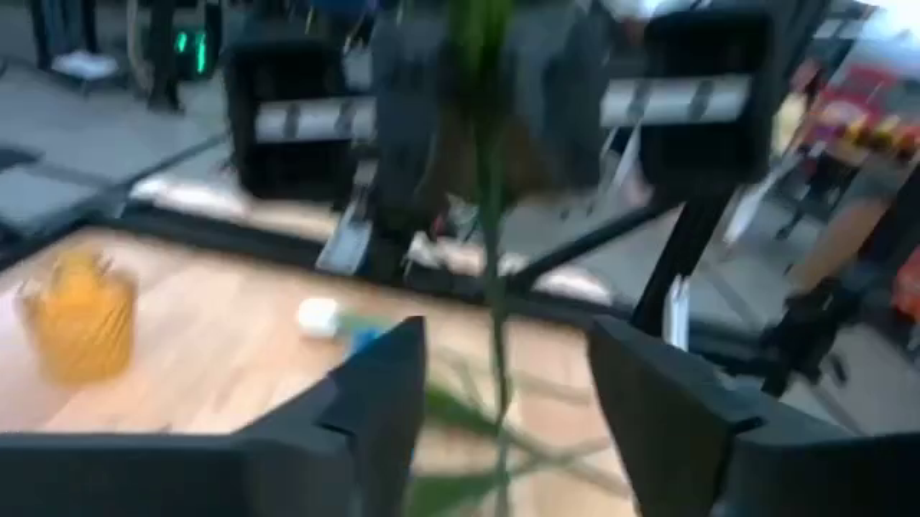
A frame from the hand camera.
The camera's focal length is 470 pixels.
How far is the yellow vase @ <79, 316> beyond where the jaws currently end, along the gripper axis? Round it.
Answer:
22 centimeters
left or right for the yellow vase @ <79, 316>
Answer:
Left
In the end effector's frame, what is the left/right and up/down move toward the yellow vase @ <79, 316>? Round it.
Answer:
Left 30 centimeters / down 10 centimeters
